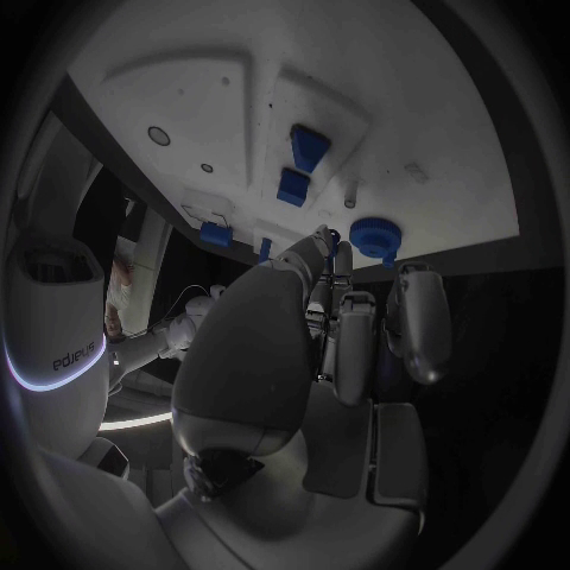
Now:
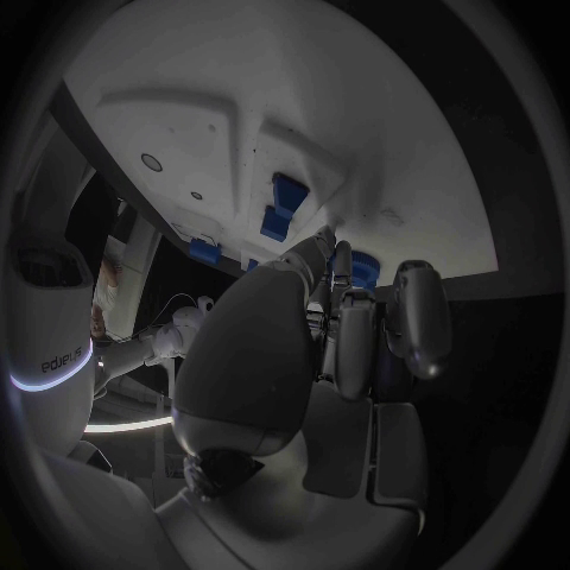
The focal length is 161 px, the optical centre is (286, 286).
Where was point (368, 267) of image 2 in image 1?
[390, 234]
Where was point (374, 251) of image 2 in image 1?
[395, 215]
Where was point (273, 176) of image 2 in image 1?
[292, 129]
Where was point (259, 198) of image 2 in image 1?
[275, 161]
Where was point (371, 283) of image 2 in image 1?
[391, 254]
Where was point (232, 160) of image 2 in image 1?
[245, 120]
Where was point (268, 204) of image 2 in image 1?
[285, 166]
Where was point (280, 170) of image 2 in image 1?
[300, 121]
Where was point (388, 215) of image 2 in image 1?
[412, 170]
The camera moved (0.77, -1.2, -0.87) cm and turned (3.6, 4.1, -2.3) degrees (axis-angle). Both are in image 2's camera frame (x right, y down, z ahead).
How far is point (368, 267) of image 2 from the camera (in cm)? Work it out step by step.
Match in image 1: (390, 234)
Lens distortion: too large to triangulate
Depth by eye ~ 14.4 cm
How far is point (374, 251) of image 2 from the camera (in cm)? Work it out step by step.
Match in image 1: (395, 215)
Lens distortion: too large to triangulate
Depth by eye ~ 13.2 cm
